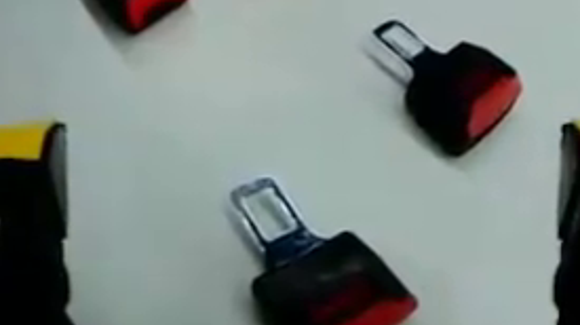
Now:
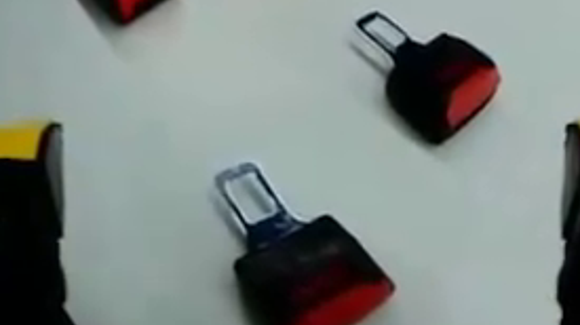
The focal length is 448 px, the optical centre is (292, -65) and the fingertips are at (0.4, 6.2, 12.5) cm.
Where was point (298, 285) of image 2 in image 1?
[319, 304]
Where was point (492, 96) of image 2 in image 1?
[512, 105]
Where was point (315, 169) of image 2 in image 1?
[332, 180]
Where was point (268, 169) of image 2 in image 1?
[286, 184]
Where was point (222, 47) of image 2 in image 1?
[235, 56]
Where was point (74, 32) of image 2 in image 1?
[82, 40]
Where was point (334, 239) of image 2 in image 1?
[356, 256]
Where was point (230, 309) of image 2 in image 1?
out of view
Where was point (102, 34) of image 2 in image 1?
[111, 43]
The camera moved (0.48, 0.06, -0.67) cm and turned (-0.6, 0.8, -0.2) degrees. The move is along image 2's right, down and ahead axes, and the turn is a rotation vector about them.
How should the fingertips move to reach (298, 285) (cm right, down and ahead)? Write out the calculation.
Same point in image 1: (319, 304)
Lens distortion: too large to triangulate
Depth ~ 12.3 cm
Right of the camera ~ 0.2 cm
Down from the camera ~ 12.4 cm
Offset = (right, down, depth) - fingertips = (0.2, 12.4, 12.3) - (0.4, 6.2, 12.5) = (-0.2, 6.2, -0.2) cm
Between the fingers? no
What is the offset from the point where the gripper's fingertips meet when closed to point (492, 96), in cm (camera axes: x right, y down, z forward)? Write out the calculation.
Same point in image 1: (512, 105)
Lens distortion: too large to triangulate
Depth ~ 21.2 cm
Right of the camera ~ 10.7 cm
Down from the camera ~ 8.6 cm
Offset = (right, down, depth) - fingertips = (10.7, 8.6, 21.2) - (0.4, 6.2, 12.5) = (10.3, 2.4, 8.7) cm
Between the fingers? no
